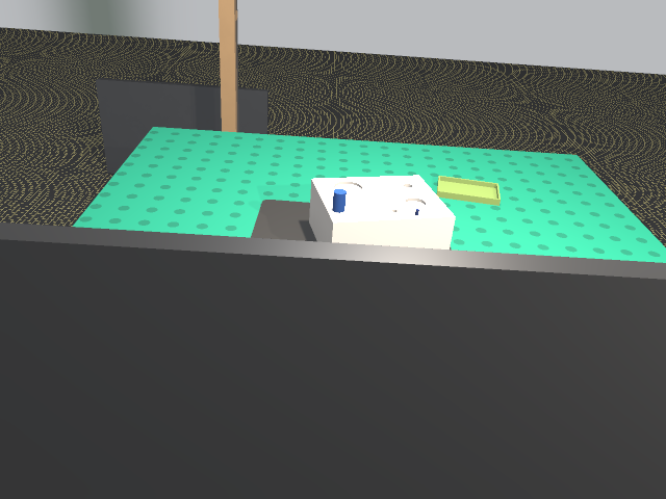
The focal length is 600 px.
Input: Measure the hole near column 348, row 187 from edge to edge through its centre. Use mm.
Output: 45 mm
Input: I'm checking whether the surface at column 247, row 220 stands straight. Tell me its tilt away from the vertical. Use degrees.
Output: 90 deg
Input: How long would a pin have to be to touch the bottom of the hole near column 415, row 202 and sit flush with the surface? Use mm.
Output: 5 mm
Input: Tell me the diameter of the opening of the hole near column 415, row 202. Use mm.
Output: 32 mm
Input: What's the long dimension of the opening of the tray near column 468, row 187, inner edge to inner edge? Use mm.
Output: 110 mm
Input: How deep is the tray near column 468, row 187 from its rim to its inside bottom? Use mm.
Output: 9 mm
